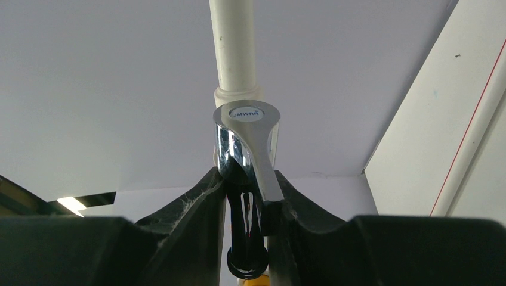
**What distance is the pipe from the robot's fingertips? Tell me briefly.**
Close to 3 in.

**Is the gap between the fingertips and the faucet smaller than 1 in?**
No

